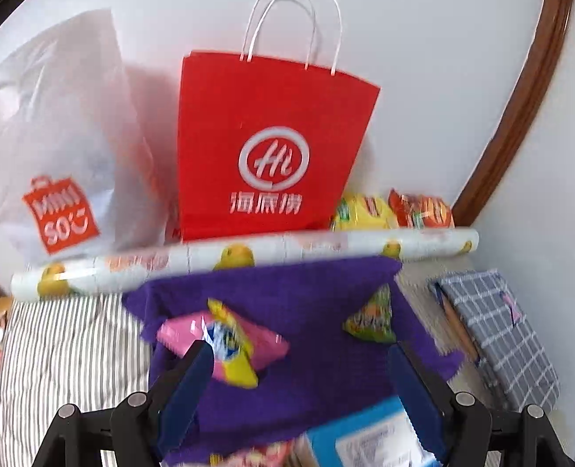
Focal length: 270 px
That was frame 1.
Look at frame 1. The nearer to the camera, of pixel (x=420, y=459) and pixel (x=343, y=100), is pixel (x=420, y=459).
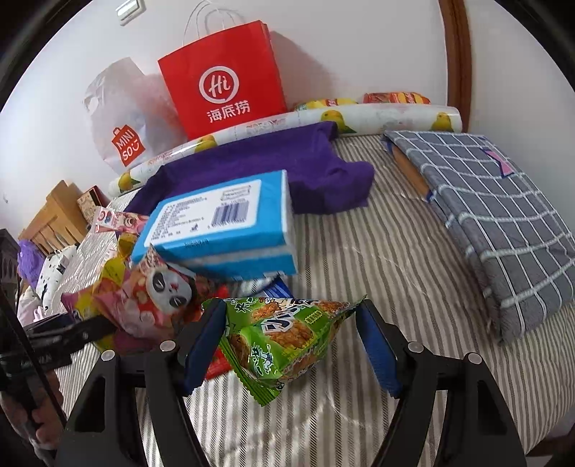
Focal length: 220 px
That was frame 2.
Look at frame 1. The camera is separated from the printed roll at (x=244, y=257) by 33.0cm.
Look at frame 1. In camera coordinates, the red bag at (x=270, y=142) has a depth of 29.9cm.
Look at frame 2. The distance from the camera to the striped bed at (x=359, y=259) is 19.2cm.
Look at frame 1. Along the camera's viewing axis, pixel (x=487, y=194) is 58.8cm out.
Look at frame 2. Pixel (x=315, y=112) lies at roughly 35.7cm from the camera.
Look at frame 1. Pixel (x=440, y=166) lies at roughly 56.0cm from the camera.
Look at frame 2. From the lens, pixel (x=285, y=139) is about 36.7cm away.
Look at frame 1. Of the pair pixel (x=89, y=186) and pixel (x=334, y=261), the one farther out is pixel (x=334, y=261).
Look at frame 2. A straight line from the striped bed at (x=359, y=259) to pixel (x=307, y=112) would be 30.9cm long.
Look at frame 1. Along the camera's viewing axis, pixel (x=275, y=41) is 30.9cm out.
